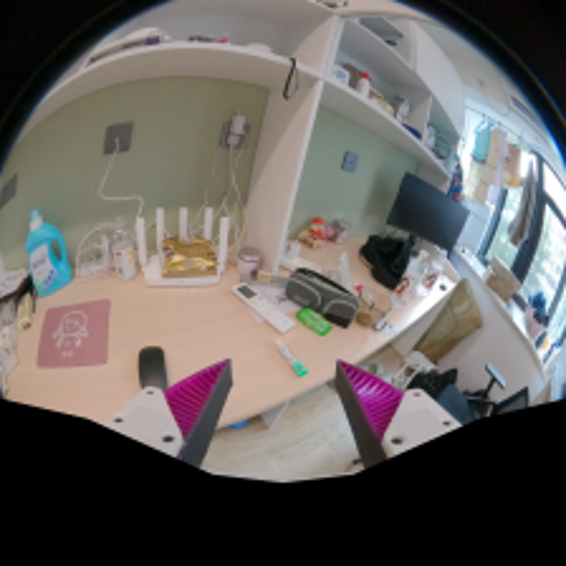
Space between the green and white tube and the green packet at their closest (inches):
3.9
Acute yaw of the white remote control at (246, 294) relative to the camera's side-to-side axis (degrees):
41
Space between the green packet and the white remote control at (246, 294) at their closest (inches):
1.2
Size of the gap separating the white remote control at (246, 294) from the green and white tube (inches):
1.4
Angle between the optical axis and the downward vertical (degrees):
56
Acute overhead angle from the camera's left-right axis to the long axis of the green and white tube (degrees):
53
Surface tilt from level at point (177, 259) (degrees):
51
